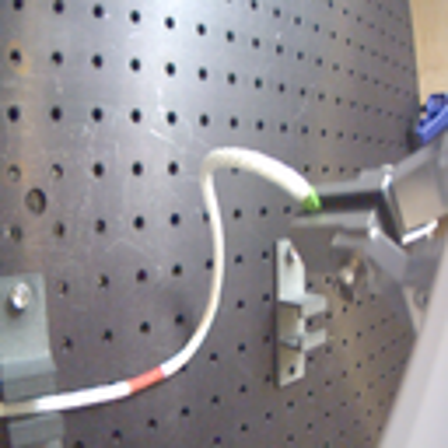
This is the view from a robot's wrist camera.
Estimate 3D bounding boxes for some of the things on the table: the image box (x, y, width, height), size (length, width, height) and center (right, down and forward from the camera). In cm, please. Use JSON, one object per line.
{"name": "metal bracket", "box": [276, 238, 50, 150], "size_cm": [8.9, 2.9, 2.9], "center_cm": [6.0, 5.5, 27.9]}

